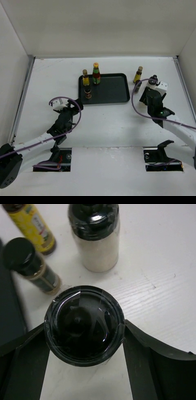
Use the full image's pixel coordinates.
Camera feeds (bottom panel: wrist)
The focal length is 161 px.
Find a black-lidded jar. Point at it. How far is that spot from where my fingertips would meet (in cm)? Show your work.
Where the fingertips would meet: at (86, 324), depth ≈ 14.9 cm
Black-lidded jar: at (82, 319), depth ≈ 11.9 cm
Forward = object depth − fingertip depth = 11.9 − 14.9 = -3.0 cm
Right of the fingertips ≈ -0.2 cm
Down from the fingertips ≈ -0.8 cm
Distance = √(forward² + right² + down²) = √((-3.0)² + (-0.2)² + (-0.8)²) = 3.1 cm
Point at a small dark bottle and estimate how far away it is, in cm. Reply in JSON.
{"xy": [32, 265], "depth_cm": 18.6}
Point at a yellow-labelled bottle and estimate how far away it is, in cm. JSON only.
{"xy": [36, 226], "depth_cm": 23.0}
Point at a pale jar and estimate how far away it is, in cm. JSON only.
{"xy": [99, 250], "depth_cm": 20.9}
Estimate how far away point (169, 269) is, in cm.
26.0
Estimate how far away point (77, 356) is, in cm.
11.6
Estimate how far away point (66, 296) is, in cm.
12.4
